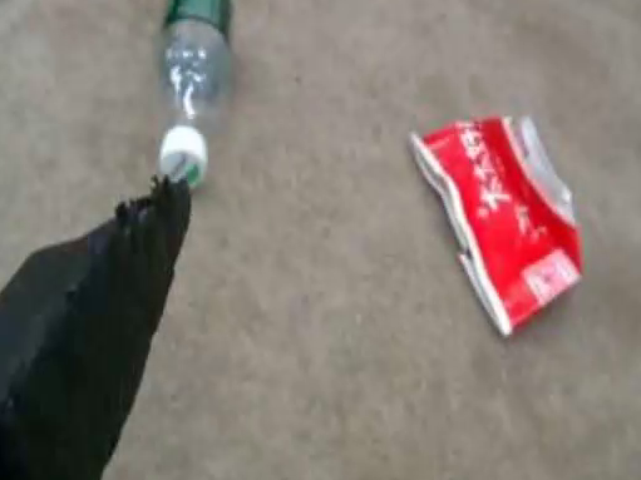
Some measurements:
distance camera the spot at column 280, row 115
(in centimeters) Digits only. 51.6
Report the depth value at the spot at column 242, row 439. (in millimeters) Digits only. 348
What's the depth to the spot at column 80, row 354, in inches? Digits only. 3.4
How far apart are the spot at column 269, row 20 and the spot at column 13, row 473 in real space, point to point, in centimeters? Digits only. 55.2
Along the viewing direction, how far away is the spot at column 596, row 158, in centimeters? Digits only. 55.5
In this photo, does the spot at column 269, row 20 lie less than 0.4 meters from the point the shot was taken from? no
